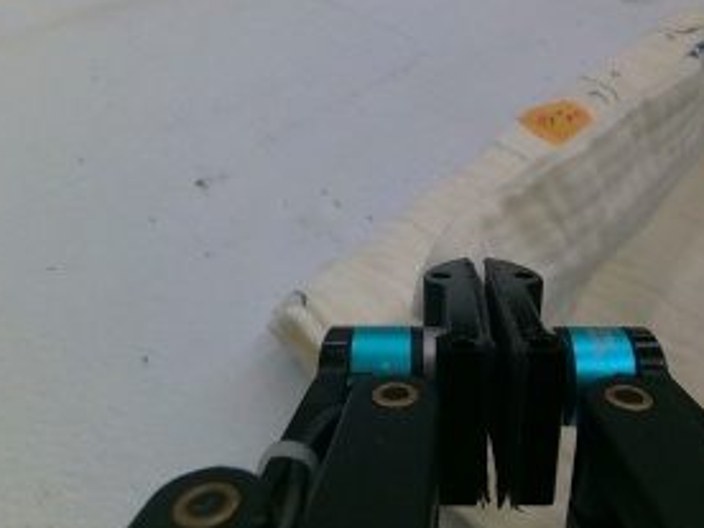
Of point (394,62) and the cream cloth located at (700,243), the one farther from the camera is point (394,62).
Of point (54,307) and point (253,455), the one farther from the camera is point (54,307).
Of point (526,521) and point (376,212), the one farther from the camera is point (376,212).
